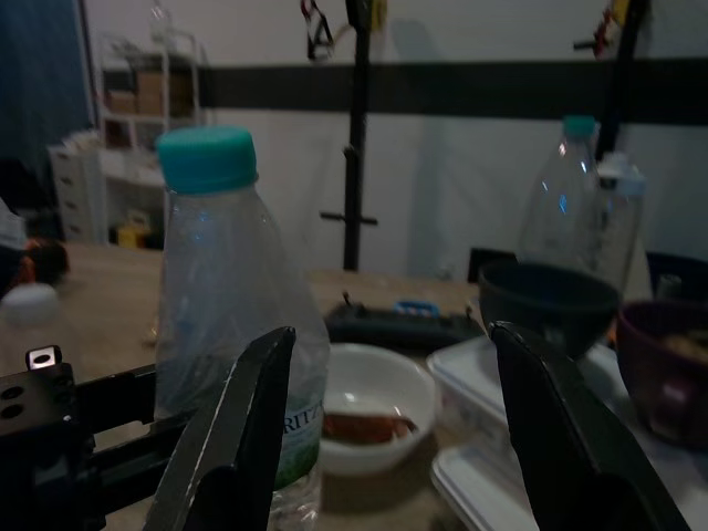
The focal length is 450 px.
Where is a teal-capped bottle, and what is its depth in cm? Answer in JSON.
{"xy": [237, 331], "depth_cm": 15.9}
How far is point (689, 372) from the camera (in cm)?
22.6
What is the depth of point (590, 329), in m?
0.287
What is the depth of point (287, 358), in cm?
10.5
